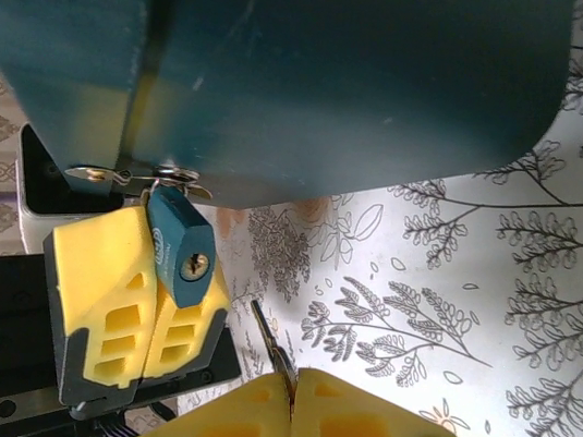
(1) How far off is the floral-print table seen at [478, 296] from whoever took this picture? Reply in plain English.
Solution: The camera sees the floral-print table seen at [478, 296] at a depth of 10.8 cm.
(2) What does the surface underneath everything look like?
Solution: It is a whitish surface printed with dark line drawings of leafy branches.
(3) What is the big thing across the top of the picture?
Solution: A dark teal box
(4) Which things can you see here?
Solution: A teal box with a metal latch, a padlock, a key, yellow gripper fingers and a leafy-patterned surface
(5) The small dark bluish metal padlock seen at [181, 250], length end to end? Reply in plain English.
Solution: The longest measurement of the small dark bluish metal padlock seen at [181, 250] is around 3.2 cm.
